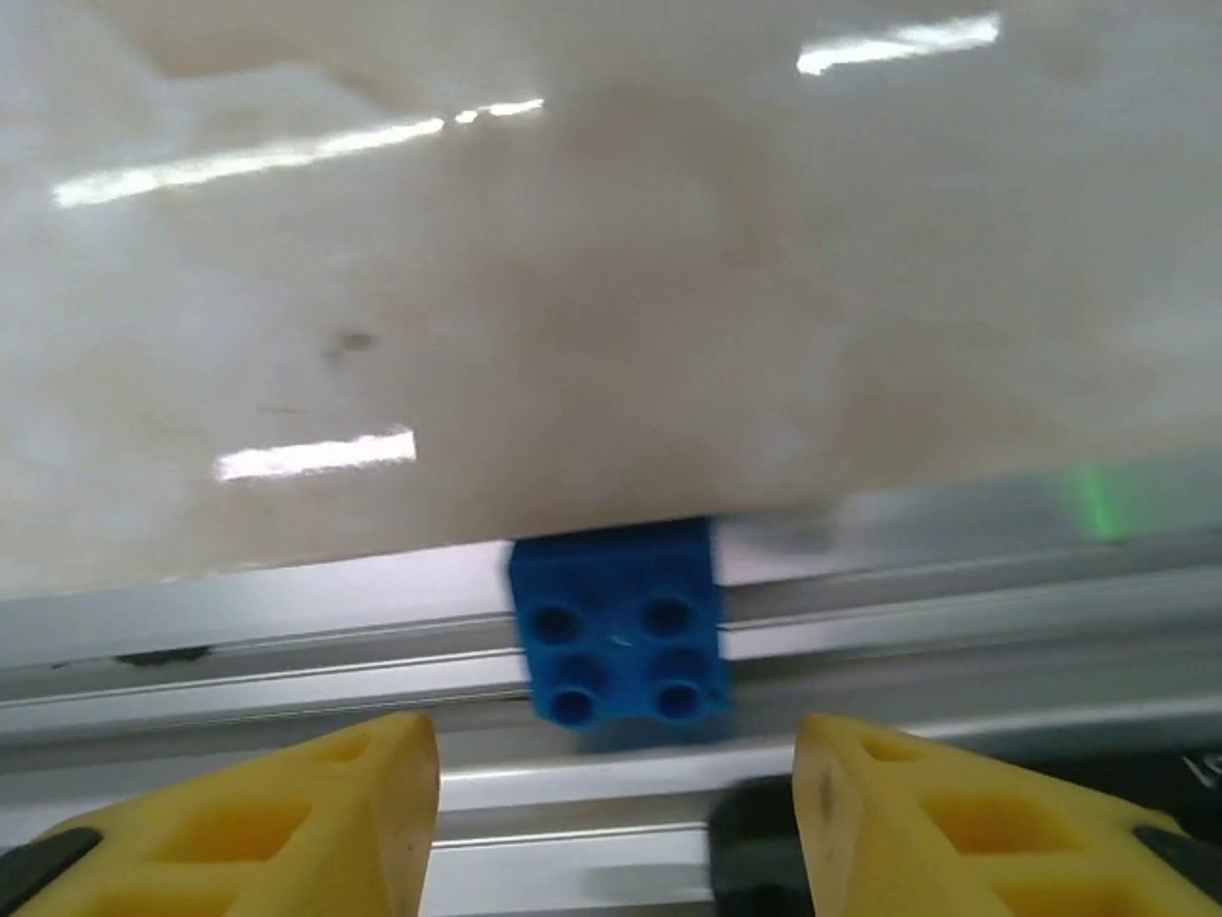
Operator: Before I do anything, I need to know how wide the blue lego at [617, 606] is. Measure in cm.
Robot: 2.9 centimetres
